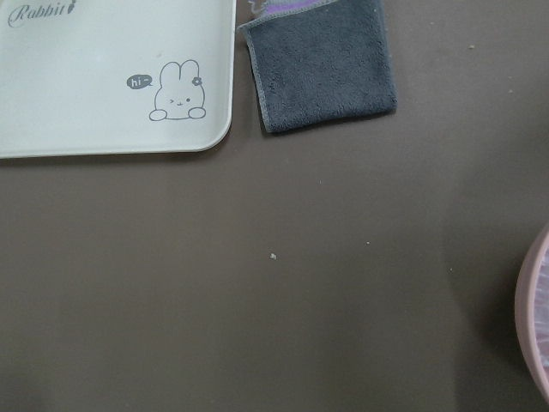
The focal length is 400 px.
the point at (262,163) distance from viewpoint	372 millimeters
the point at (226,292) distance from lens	359 millimeters
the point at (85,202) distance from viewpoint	401 millimeters
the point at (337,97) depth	358 millimeters
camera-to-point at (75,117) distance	417 millimeters
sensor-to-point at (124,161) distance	400 millimeters
